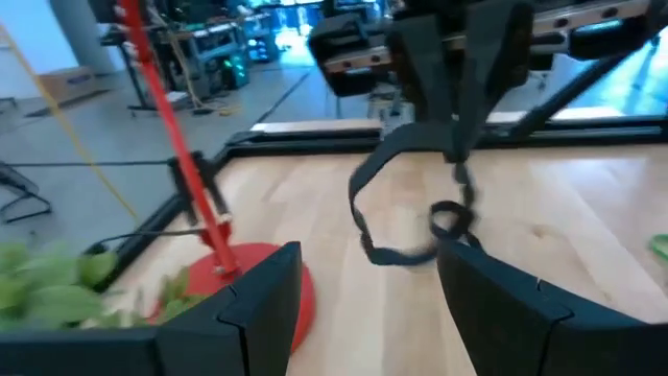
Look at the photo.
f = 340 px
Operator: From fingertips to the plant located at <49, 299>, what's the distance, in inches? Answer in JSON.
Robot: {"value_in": 5}
